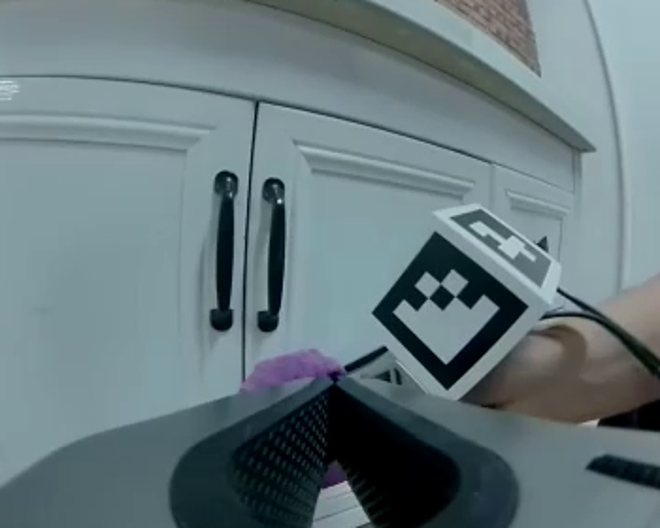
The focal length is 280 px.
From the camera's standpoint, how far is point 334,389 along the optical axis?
10.2cm

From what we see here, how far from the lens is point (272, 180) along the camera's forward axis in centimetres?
21.4

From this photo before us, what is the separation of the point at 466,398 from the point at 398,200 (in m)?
0.195

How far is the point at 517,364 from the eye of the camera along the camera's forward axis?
4.82 inches

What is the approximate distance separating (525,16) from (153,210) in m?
2.073

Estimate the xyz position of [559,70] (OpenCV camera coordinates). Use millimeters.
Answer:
(1229, -1014, 1076)

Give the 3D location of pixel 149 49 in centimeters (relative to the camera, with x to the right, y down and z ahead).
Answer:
(-13.9, -16.1, 16.2)

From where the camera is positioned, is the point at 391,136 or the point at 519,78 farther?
the point at 519,78

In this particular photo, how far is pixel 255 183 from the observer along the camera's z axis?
21.4 centimetres

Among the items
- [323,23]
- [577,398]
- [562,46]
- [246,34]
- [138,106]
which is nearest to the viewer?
[577,398]

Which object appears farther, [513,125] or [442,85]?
[513,125]

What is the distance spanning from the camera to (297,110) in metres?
0.218

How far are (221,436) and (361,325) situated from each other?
8.47 inches

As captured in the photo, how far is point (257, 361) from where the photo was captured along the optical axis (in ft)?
0.760

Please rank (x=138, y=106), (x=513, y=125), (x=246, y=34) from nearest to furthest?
(x=138, y=106) < (x=246, y=34) < (x=513, y=125)

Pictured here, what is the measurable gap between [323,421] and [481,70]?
0.371m

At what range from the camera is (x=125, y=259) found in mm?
184

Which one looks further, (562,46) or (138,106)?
(562,46)

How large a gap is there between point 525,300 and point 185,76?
0.844 feet

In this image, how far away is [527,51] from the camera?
1106 mm

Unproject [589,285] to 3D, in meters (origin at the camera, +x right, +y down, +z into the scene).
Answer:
(1.217, 0.120, 1.070)

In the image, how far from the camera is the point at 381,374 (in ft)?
0.513
